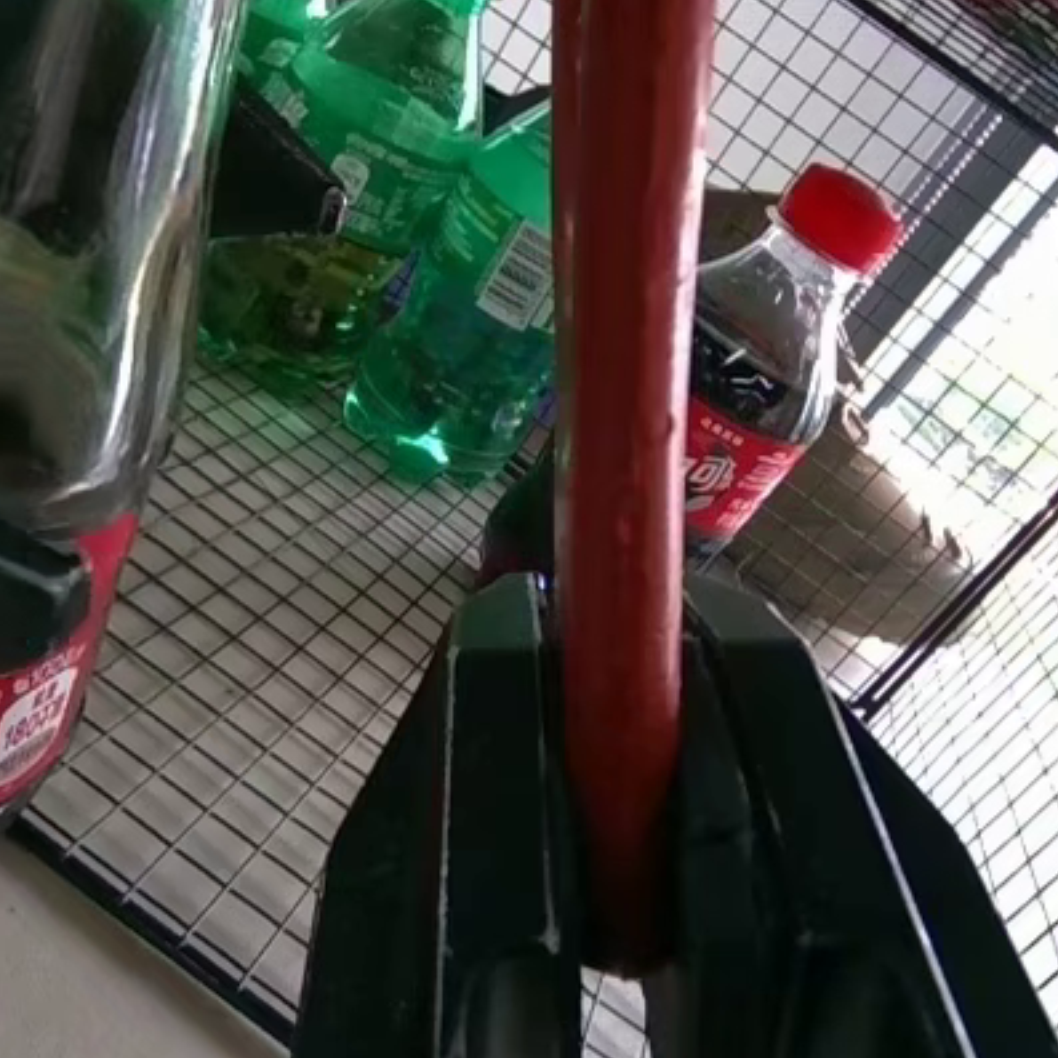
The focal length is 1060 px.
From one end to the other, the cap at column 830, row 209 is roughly 0.028 meters.
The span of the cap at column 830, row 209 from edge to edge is 0.019 meters.
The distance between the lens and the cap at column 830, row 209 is 0.249 meters.
